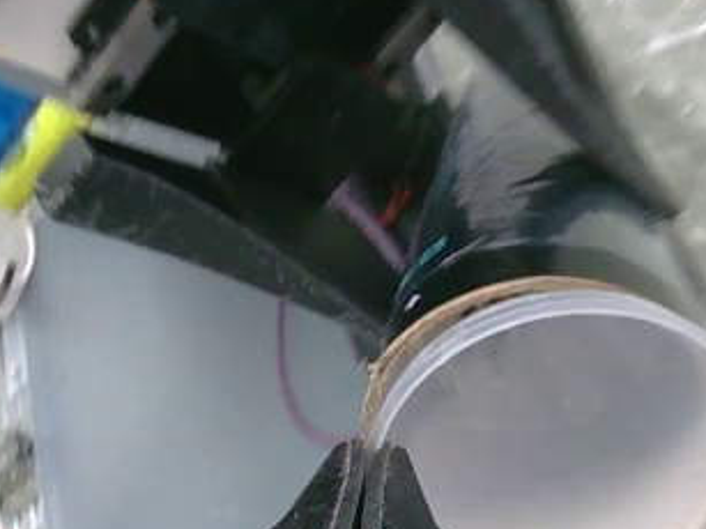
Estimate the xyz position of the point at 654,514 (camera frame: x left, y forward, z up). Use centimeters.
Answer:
(-5.9, 16.9, -4.8)

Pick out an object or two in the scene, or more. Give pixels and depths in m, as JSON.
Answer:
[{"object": "tube", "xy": [559, 472], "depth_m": 0.172}]

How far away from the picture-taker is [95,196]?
21.0 cm

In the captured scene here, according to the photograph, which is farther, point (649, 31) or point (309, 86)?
point (649, 31)

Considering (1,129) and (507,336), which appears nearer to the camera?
(507,336)

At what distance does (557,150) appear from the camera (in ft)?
0.762

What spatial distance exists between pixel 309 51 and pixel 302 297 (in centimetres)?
6.2

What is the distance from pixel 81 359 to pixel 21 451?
0.105 meters

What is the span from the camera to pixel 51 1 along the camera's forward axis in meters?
0.200

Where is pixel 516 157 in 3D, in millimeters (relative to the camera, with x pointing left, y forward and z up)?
(-42, 234, 27)

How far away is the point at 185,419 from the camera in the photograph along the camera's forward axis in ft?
2.255

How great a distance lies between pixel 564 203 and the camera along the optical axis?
19.9cm

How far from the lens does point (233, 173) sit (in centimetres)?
24.9

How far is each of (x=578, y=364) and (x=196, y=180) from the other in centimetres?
10.9

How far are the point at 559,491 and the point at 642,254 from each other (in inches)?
1.99

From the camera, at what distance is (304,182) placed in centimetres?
27.0

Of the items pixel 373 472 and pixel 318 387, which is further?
pixel 318 387

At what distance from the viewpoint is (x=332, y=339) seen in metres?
0.598
